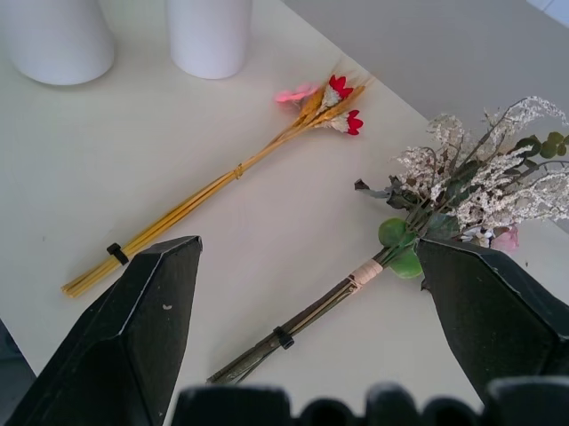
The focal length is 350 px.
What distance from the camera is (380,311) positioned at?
0.270 metres

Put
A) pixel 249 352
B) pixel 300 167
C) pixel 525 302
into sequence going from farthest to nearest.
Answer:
pixel 300 167 → pixel 249 352 → pixel 525 302

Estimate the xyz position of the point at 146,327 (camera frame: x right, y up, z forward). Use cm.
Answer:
(-2.5, -2.1, 6.4)

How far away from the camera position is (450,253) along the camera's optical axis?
0.280ft

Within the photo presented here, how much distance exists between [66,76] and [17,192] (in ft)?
0.365

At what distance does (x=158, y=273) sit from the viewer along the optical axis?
0.070 m

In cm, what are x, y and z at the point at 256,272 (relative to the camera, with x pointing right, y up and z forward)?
(-1.9, -4.5, 26.5)

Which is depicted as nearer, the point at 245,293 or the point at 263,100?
the point at 245,293

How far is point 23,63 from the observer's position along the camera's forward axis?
290 millimetres

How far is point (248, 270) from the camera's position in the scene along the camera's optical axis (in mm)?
264

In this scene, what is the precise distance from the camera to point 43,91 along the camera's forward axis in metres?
0.296

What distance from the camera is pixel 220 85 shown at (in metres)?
0.351

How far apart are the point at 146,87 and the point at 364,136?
0.717ft

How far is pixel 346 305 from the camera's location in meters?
0.267

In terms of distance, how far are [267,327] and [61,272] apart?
144mm

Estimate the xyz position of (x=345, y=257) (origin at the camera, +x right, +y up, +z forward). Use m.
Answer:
(0.052, -0.037, 0.286)

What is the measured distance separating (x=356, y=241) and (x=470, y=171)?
10.5 centimetres

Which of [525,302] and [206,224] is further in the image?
[206,224]

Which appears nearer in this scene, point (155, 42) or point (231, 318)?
point (231, 318)

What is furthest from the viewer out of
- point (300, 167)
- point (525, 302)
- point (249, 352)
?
point (300, 167)

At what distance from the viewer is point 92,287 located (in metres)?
0.232

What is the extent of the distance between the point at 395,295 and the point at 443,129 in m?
0.150

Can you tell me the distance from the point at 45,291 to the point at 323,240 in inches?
7.89
